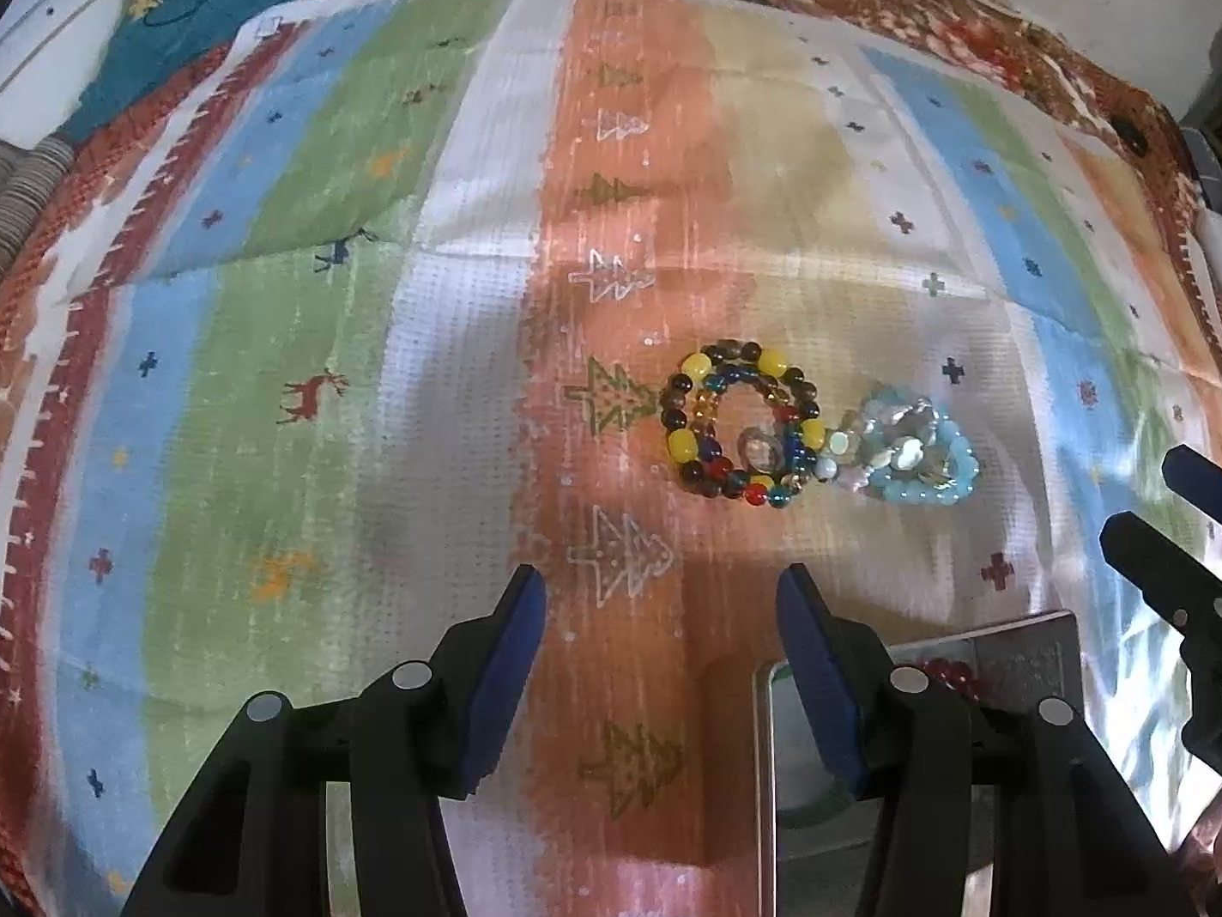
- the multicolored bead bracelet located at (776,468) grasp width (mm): 78
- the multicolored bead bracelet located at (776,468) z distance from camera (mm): 231
